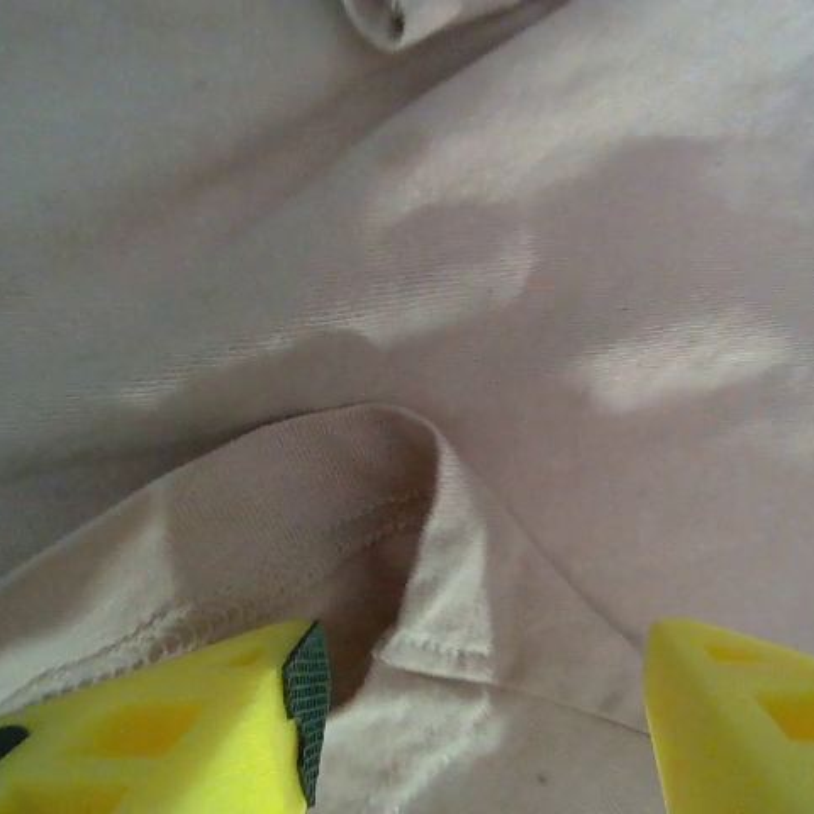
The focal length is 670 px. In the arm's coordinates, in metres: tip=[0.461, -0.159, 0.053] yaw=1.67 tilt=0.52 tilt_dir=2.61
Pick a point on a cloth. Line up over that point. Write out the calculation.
Cloth: at (663, 263)
Spot straight below the gripper: (434, 594)
Error right in the image ≈ 0.047 m
Error up in the image ≈ 0.061 m
Image right, in the arm's axes = (cos(yaw), sin(yaw)) = (cos(1.67), sin(1.67)) = (-0.099, 0.995)
Image up, in the arm's axes = (-sin(yaw), cos(yaw)) = (-0.995, -0.099)
Move = error right × image right + error up × image up = 0.047 × (-0.099, 0.995) + 0.061 × (-0.995, -0.099) = (-0.065, 0.041) m
New position = tip + move = (0.461, -0.159) + (-0.065, 0.041) = (0.396, -0.118) m
Length of the move = √((-0.065)² + 0.041²) = 0.077 m
Already lined up (within 0.02 m)? 0.077 ≥ 0.02, so no
